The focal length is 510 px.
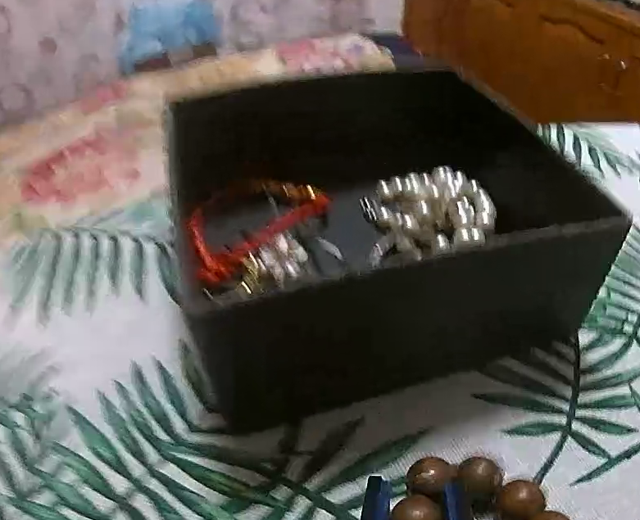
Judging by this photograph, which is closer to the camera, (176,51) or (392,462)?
(392,462)

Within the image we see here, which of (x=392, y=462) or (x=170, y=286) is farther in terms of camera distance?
(x=170, y=286)

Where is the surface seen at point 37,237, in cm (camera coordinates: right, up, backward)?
(-14.4, 1.9, -22.9)

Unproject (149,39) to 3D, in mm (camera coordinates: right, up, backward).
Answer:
(-649, 830, -1671)

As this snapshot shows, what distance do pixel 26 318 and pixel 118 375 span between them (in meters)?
0.06

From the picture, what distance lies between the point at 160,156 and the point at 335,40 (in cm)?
69.9

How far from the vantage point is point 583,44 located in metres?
1.23

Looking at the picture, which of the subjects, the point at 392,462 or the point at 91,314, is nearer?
the point at 392,462

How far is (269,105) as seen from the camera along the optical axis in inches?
8.15

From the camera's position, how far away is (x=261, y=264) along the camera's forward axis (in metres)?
0.18

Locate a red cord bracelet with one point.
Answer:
[254, 228]

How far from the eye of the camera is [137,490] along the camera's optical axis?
0.13m

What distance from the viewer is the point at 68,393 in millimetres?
158

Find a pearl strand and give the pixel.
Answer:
(434, 211)

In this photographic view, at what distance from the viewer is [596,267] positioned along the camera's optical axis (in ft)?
0.46

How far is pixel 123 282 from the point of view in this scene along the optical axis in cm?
19.8

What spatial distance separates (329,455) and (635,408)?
0.11 metres

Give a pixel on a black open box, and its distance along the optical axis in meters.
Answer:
[385,301], 0.121 meters

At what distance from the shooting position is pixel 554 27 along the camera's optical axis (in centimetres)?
131.3

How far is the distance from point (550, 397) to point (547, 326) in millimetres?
24

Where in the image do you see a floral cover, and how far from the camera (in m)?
(33,187), 0.870 m
